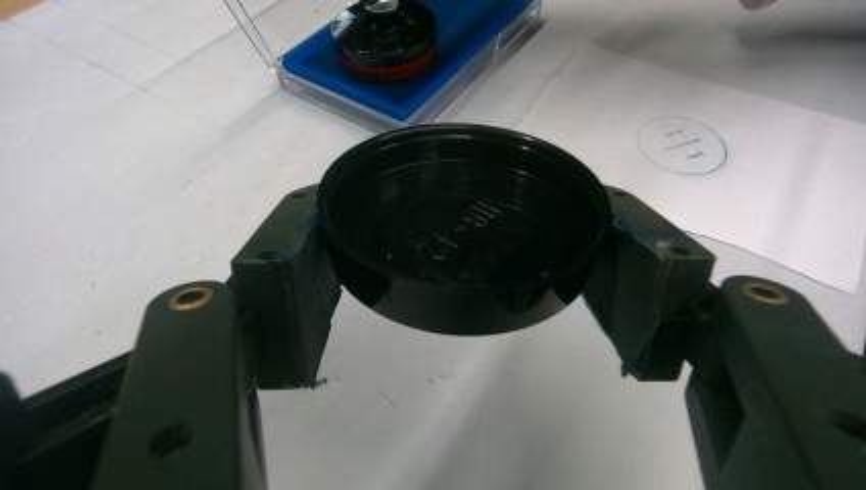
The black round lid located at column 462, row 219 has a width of 5.8 cm.
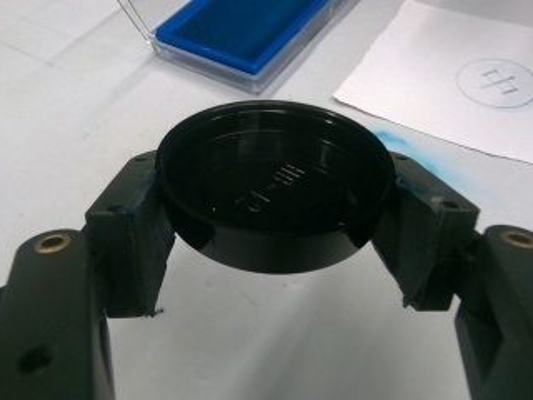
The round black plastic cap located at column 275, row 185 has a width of 5.3 cm.
